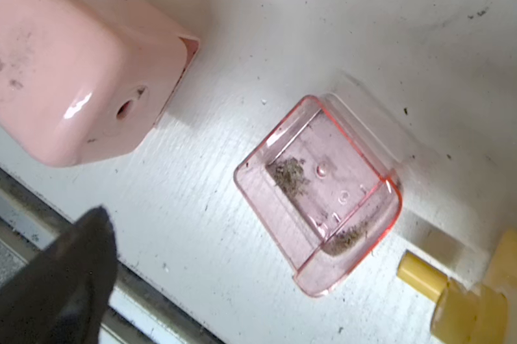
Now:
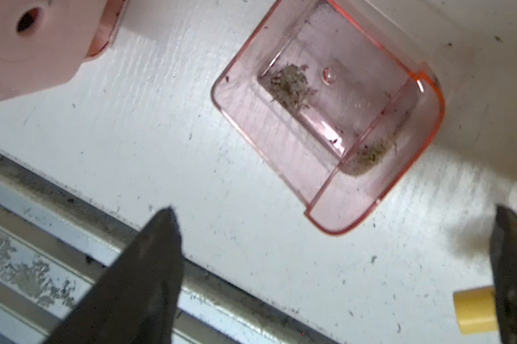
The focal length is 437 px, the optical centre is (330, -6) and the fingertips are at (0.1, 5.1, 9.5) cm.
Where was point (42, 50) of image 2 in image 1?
[126, 129]
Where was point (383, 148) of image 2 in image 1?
[357, 234]
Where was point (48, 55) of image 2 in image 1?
[128, 133]
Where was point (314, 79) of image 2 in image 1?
[309, 172]
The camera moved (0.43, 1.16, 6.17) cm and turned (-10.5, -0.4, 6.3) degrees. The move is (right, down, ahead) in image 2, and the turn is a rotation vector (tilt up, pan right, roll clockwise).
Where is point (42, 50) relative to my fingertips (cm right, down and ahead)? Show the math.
Match in image 1: (126, 129)
Lens distortion: small
Without the rotation = (126, 129) rotated by (10.5, 0.4, -6.3) degrees = (149, 65)
Disparity in x = 149 - 42 = 107 px
Pixels from centre = 149 - 330 = -181 px
Depth = (focal length · move right - pixels from centre · move ahead) / disparity = (437 · 0.43 - (-181) · 6.17) / 107 = (187.91 - (-1116.77)) / 107 = 1304.68 / 107 = 12.2 cm
Right of the camera = (x - centre x) · depth / focal length = (42 - 330) · 12.2 / 437 = -8.0 cm
Down from the camera = (y - centre y) · depth / focal length = (50 - (-6)) · 12.2 / 437 = 1.6 cm
Offset = (right, down, depth) - fingertips = (-8.0, 1.6, 12.2) - (0.1, 5.1, 9.5) = (-8.1, -3.5, 2.7) cm
Between the fingers? no
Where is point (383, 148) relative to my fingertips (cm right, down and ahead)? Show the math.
Match in image 1: (357, 234)
Lens distortion: small, but non-square pixels can throw off triangulation
Depth ≈ 16.0 cm
Right of the camera ≈ 1.9 cm
Down from the camera ≈ 5.3 cm
Offset = (right, down, depth) - fingertips = (1.9, 5.3, 16.0) - (0.1, 5.1, 9.5) = (1.8, 0.2, 6.5) cm
Between the fingers? no
